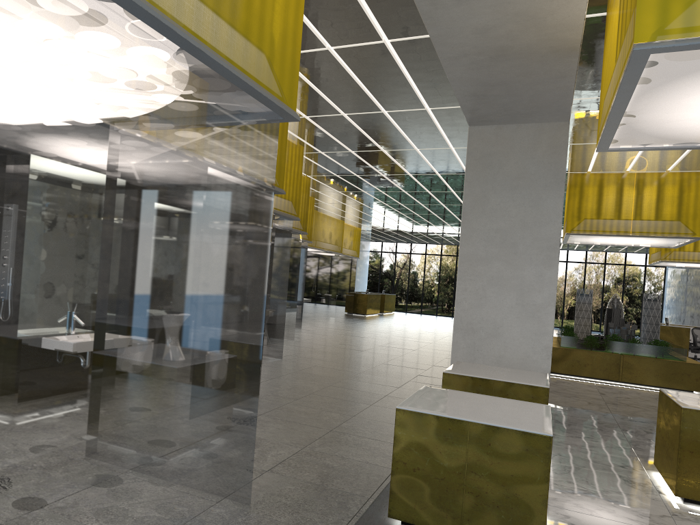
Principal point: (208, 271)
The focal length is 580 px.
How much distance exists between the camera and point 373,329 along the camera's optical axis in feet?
95.5

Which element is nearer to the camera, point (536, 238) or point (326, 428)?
point (326, 428)

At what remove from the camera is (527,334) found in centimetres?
1031

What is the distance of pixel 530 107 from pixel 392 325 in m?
24.8

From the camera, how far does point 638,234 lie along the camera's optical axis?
52.4 feet

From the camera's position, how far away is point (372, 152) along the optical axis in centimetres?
1608

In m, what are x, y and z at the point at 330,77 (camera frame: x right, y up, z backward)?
(2.19, 3.46, -10.41)

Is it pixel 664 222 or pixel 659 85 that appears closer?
pixel 659 85

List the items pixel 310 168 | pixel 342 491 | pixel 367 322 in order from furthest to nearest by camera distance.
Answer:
1. pixel 367 322
2. pixel 310 168
3. pixel 342 491

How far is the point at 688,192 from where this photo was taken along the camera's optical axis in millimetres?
15468

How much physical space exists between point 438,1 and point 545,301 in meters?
6.25

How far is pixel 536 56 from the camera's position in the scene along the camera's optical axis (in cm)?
747

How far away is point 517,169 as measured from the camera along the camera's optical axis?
10.5 metres

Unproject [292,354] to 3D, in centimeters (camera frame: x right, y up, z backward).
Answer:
(248, -246, -1728)

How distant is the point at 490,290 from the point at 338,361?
21.0 ft

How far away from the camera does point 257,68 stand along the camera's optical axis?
5.01 meters

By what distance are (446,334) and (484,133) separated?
2051 centimetres

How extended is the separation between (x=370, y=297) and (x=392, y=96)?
30.8m

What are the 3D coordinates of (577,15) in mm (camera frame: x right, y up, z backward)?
(4006, 2766, -6304)

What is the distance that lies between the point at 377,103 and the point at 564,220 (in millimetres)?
10563

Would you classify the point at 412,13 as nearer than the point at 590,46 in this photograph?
Yes

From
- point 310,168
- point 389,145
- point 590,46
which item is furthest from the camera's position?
point 310,168

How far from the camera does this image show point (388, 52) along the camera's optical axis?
29.8 ft
